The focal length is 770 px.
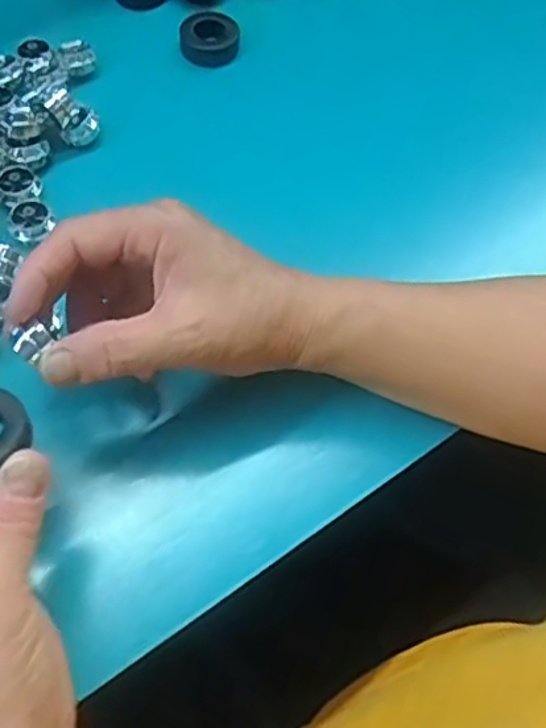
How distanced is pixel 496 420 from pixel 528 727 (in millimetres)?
134

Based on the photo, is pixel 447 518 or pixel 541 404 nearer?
pixel 541 404

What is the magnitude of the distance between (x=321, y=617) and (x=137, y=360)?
1.039 feet

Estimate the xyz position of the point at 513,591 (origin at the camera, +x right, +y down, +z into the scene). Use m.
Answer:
(0.152, 0.143, 0.516)

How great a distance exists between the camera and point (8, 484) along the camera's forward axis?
27.3 cm

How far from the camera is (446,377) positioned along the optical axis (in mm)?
339

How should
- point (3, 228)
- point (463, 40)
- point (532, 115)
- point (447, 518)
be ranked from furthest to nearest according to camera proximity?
point (532, 115) > point (463, 40) > point (447, 518) > point (3, 228)

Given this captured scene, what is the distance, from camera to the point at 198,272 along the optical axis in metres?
0.309

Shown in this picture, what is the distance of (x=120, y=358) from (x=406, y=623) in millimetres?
335

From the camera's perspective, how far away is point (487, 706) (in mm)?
280

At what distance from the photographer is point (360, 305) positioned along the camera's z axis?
32.6 cm

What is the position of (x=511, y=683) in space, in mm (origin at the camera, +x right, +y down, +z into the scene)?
(80, 107, 279)

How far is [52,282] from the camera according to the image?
0.999 feet

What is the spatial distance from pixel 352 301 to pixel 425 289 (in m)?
0.037

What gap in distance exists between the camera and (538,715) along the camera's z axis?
251 millimetres

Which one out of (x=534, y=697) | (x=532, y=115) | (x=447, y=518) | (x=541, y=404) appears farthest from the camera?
(x=532, y=115)

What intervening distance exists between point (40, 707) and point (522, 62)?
939 mm

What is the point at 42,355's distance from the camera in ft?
0.982

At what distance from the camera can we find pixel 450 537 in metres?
0.537

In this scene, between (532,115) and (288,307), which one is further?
(532,115)

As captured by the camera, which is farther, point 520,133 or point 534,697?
point 520,133

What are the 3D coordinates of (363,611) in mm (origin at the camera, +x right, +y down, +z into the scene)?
(60, 165, 543)

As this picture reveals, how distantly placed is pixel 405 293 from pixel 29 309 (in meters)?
0.159
